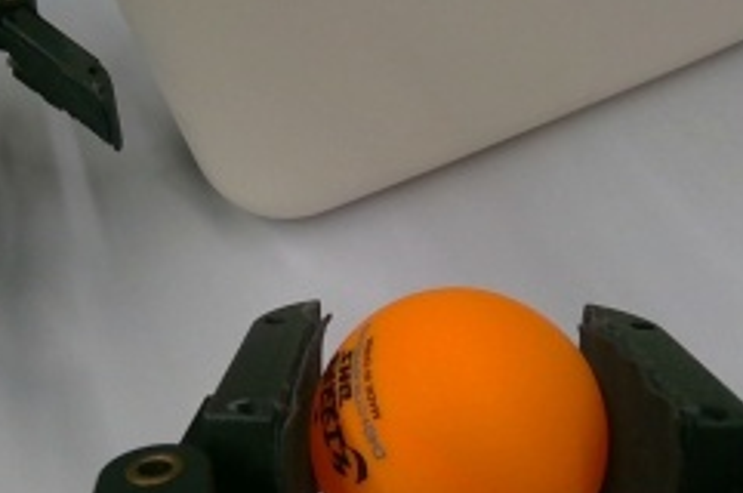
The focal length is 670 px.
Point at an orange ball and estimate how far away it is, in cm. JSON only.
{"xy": [460, 420], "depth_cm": 7.2}
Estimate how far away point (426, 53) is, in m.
0.191
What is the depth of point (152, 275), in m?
0.234
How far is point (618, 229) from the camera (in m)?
0.226
